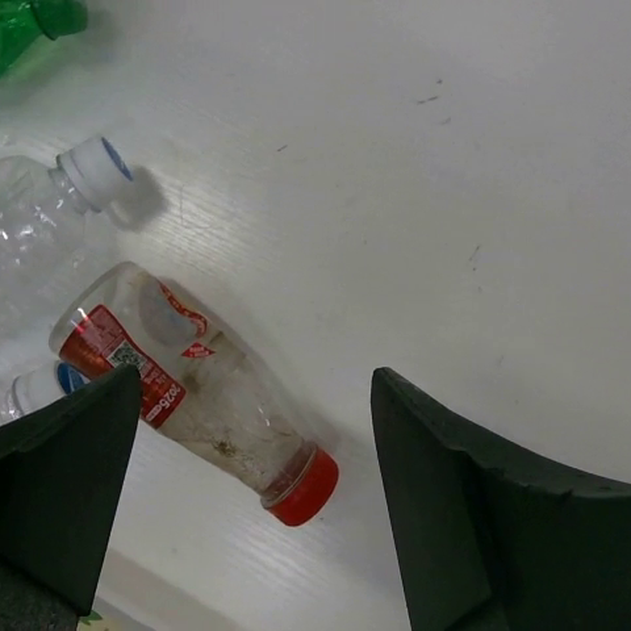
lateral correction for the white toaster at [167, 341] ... Not found.
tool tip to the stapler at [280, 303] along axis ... Stapler not found.
